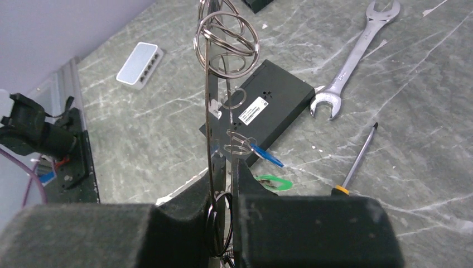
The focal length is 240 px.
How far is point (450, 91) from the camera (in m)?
0.300
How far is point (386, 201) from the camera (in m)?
0.280
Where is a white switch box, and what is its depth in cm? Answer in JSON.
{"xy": [139, 57], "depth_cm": 52.7}
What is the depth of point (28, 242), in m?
0.030
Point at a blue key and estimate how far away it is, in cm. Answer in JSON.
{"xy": [268, 156], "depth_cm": 34.7}
